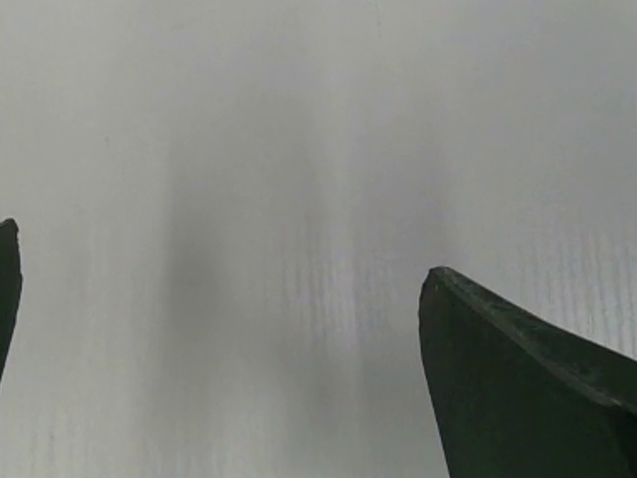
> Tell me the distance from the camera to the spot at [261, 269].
about 0.229 m
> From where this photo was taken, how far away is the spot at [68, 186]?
about 0.240 m
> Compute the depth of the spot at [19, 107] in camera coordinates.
about 0.246 m
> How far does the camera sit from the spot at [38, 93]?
about 0.246 m
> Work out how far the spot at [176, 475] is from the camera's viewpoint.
about 0.225 m
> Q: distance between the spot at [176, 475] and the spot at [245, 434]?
about 0.025 m
